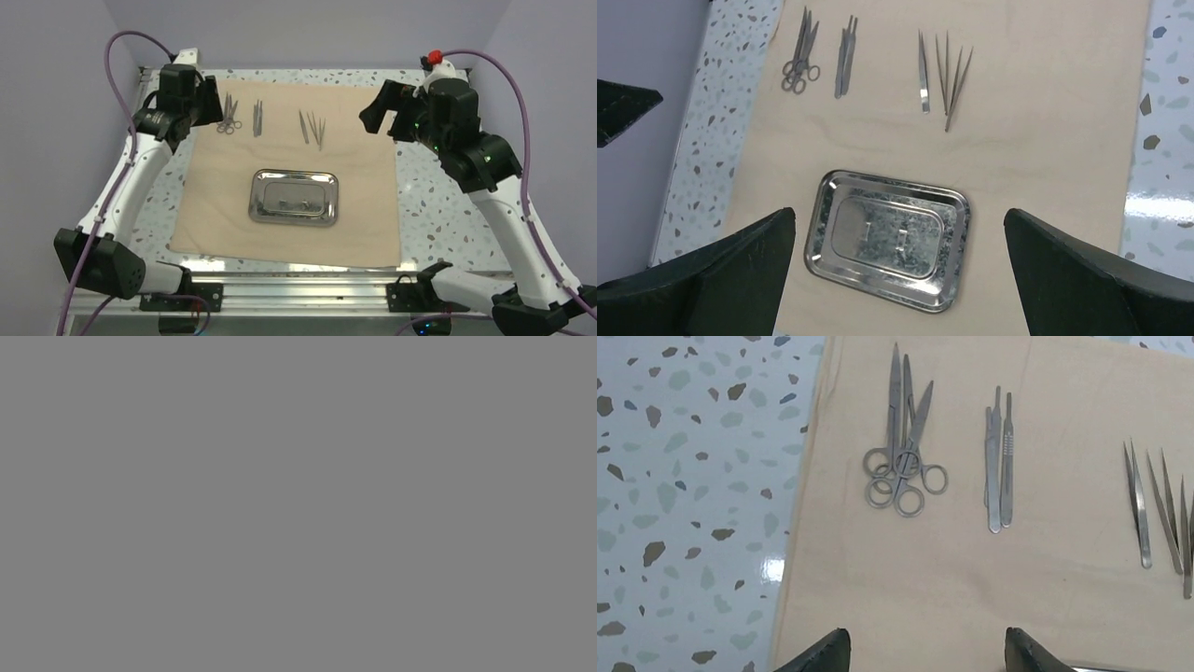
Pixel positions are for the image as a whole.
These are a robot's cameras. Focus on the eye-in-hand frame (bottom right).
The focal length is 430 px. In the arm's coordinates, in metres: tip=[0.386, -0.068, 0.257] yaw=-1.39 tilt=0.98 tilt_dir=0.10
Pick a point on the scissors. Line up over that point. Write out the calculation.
Scissors: pixel (902, 463)
Spot straight below the gripper: (905, 625)
Gap right in the image ~ -0.007 m
Gap up in the image ~ 0.152 m
Image right, in the arm's axes = (cos(yaw), sin(yaw)) = (cos(-1.39), sin(-1.39)) = (0.180, -0.984)
Image up, in the arm's axes = (-sin(yaw), cos(yaw)) = (0.984, 0.180)
Move = gap right * image right + gap up * image up = -0.007 * (0.180, -0.984) + 0.152 * (0.984, 0.180) = (0.148, 0.034) m
Target = tip + move = (0.386, -0.068) + (0.148, 0.034) = (0.534, -0.034) m
Length of the move = sqrt(0.148**2 + 0.034**2) = 0.152 m
Already lined up (within 0.02 m)? 0.152 >= 0.02, so no
